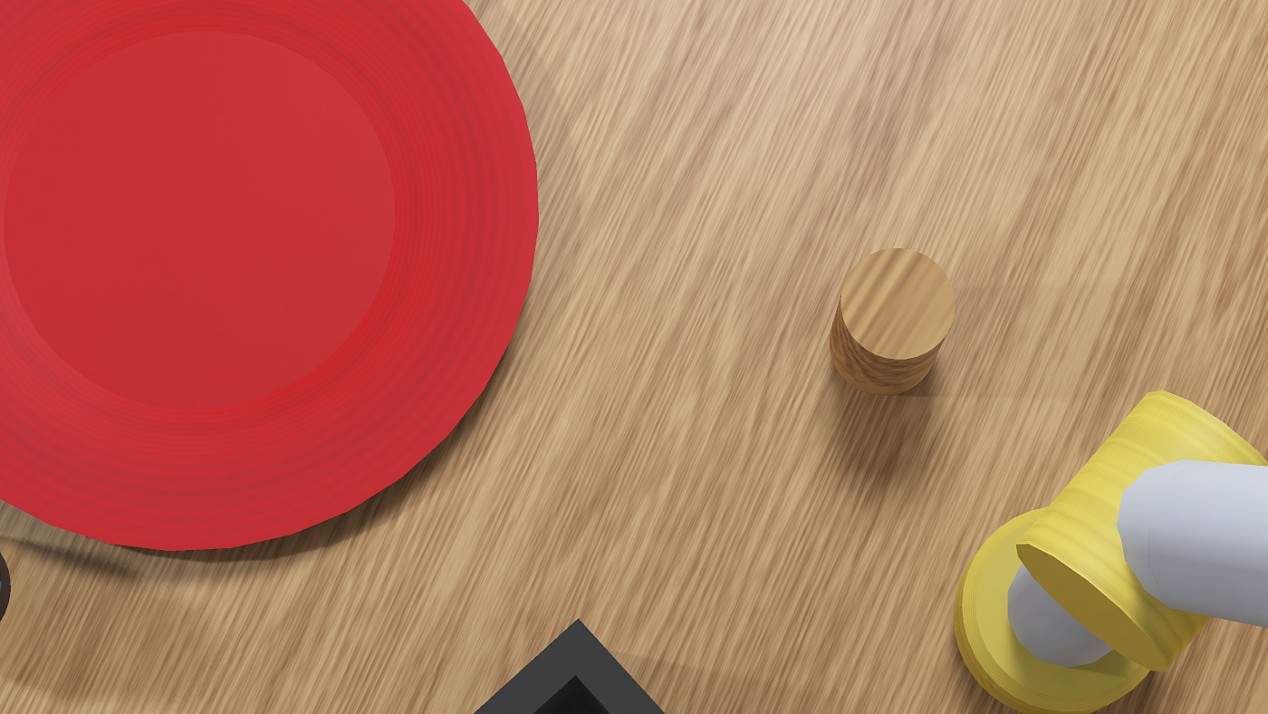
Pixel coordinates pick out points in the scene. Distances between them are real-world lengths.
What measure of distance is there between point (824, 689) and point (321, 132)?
0.263 m

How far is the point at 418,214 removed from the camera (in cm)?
97.9

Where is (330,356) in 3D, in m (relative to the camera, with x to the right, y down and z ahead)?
(-0.106, 0.000, 0.971)

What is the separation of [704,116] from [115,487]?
0.799 ft

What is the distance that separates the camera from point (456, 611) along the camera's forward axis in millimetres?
956

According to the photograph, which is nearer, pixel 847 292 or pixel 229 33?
pixel 847 292

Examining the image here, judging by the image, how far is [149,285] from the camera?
97.6 cm

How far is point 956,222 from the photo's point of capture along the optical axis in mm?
985

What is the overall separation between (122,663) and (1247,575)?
0.435 m

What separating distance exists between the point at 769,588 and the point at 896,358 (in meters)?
0.098

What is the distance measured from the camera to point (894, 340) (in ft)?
3.001

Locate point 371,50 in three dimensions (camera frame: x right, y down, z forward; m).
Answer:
(-0.093, -0.109, 0.989)

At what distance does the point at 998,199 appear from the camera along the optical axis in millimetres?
986

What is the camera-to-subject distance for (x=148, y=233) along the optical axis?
3.217 feet

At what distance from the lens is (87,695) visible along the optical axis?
0.950m
